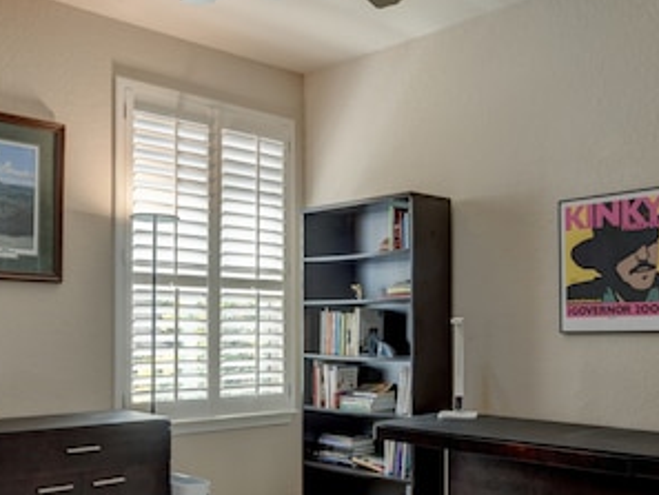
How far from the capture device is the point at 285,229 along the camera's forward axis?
4884mm

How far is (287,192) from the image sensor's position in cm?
494

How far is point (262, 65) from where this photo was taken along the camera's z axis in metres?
4.89

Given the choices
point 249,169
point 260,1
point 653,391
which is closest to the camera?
point 653,391

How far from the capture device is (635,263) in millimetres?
3459

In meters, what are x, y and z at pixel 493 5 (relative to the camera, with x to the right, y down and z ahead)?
(0.81, -1.18, 4.06)

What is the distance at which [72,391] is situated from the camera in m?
3.87

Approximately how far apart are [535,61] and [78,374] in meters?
2.71

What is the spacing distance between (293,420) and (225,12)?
234 cm

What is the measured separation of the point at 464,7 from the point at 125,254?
2115mm

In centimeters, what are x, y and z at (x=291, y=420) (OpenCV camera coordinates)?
(-23, 106, 475)

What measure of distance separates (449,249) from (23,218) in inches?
83.5

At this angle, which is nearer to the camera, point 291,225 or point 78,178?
point 78,178

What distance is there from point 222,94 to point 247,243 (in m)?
0.86

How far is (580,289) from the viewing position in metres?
3.63

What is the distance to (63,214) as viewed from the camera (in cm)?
391

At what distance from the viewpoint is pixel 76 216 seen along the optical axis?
13.0ft

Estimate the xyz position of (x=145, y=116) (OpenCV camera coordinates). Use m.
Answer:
(-0.98, -0.68, 4.28)

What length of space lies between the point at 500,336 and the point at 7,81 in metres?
2.66

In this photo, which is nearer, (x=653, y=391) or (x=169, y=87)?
(x=653, y=391)

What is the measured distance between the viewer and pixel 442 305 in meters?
4.11

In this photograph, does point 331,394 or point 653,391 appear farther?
point 331,394

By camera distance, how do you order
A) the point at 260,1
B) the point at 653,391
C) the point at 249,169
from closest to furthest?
the point at 653,391 → the point at 260,1 → the point at 249,169
